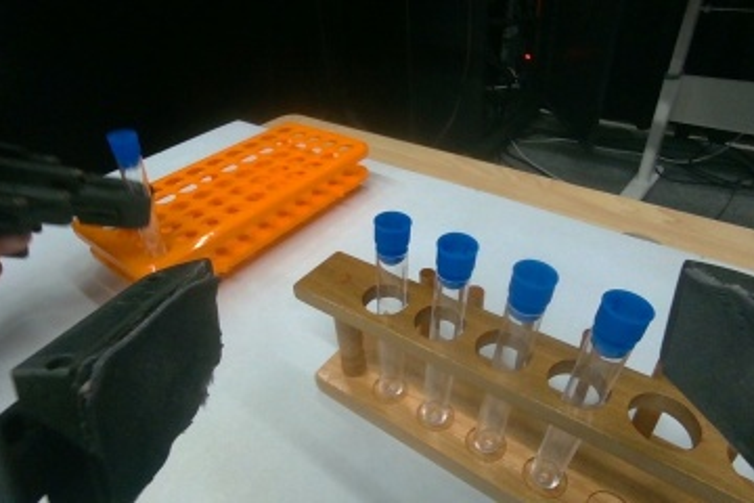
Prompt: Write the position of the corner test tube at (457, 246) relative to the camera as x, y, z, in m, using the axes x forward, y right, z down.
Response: (0.183, 0.026, -0.002)

